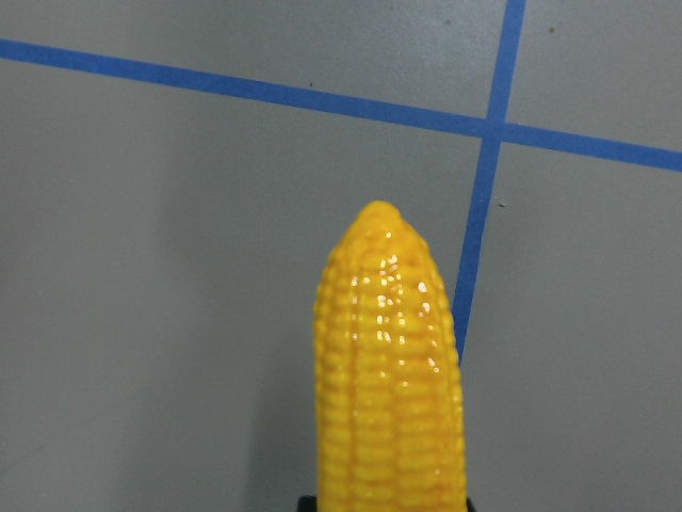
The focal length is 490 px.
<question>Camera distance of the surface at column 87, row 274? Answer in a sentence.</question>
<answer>Seen from the camera, the surface at column 87, row 274 lies at a depth of 263 millimeters.</answer>
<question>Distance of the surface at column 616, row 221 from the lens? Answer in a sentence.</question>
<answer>The range from the camera to the surface at column 616, row 221 is 261 millimeters.</answer>
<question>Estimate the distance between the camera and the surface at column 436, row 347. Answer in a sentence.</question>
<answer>The camera is separated from the surface at column 436, row 347 by 126 millimeters.</answer>
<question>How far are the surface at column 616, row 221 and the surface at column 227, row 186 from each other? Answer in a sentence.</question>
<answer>As the crow flies, the surface at column 616, row 221 to the surface at column 227, row 186 is 208 millimeters.</answer>
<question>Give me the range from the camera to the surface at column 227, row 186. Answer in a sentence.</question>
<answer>From the viewpoint of this photo, the surface at column 227, row 186 is 262 millimeters away.</answer>
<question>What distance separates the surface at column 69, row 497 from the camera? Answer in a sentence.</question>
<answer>Relative to the camera, the surface at column 69, row 497 sits at a depth of 266 millimeters.</answer>
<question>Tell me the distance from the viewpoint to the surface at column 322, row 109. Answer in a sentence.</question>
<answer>In this image, the depth of the surface at column 322, row 109 is roughly 261 millimeters.</answer>
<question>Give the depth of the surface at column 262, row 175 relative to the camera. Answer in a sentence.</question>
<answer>The z-distance from the camera to the surface at column 262, row 175 is 262 millimeters.</answer>
